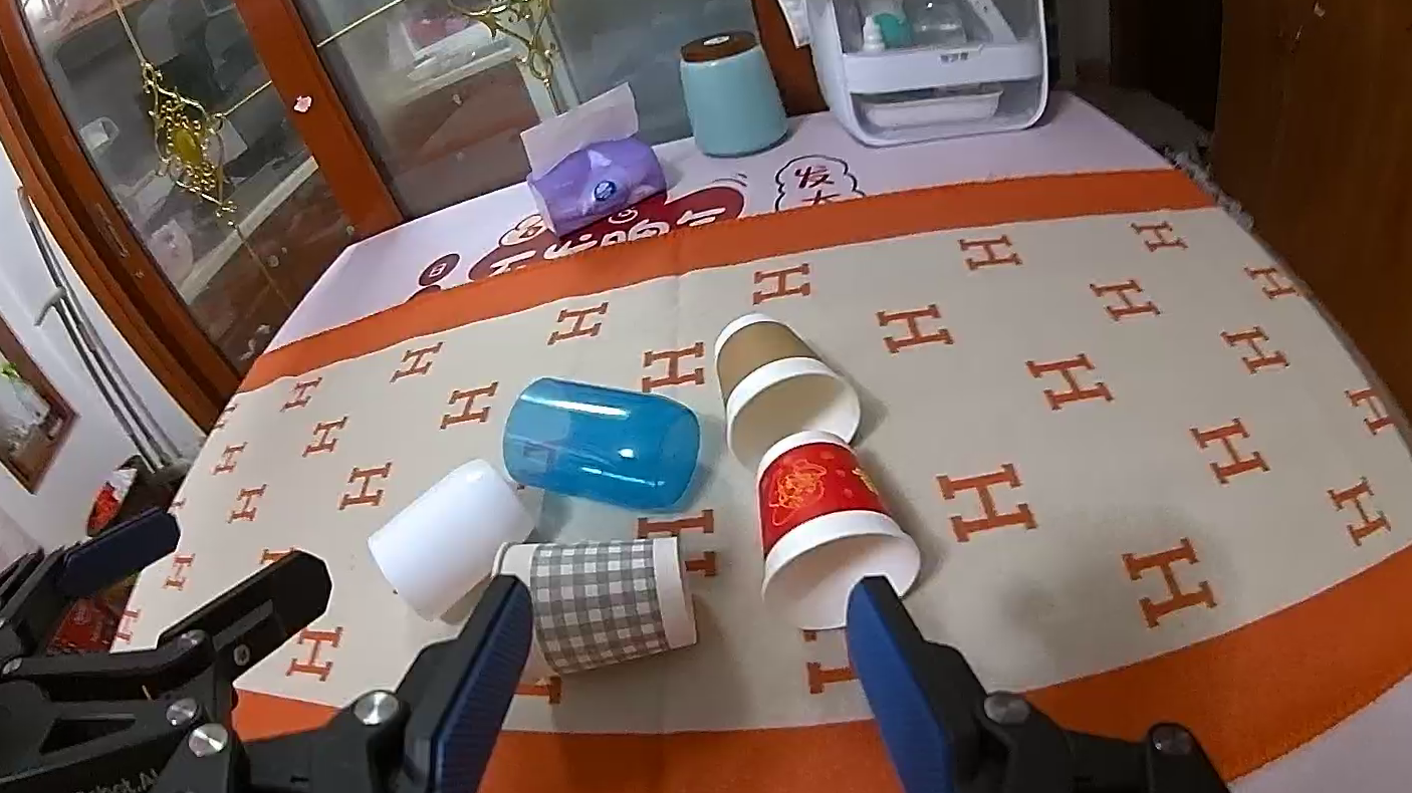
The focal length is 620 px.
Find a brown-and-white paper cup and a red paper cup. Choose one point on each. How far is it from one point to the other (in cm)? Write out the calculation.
Brown-and-white paper cup: pixel (778, 392), depth ~ 31.2 cm
Red paper cup: pixel (829, 533), depth ~ 23.9 cm
Difference across the image ~ 6.1 cm
Depth difference = 31.2 - 23.9 = 7.3 cm
Straight-line distance = sqrt(difference across the image**2 + depth difference**2) = sqrt(6.1**2 + 7.3**2) = 9.5 cm
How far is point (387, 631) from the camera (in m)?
0.34
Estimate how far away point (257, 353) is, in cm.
128.5
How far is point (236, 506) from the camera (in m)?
0.48
